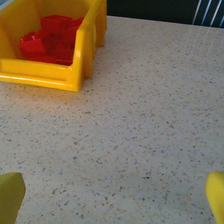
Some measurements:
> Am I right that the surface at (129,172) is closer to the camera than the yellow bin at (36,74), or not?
Yes.
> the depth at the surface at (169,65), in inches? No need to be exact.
11 in.
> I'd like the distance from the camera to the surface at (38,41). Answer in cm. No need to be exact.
23 cm.
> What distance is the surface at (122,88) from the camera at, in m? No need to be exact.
0.25 m.
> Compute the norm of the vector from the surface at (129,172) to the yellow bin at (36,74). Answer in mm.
154 mm.
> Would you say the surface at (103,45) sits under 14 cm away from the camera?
No.
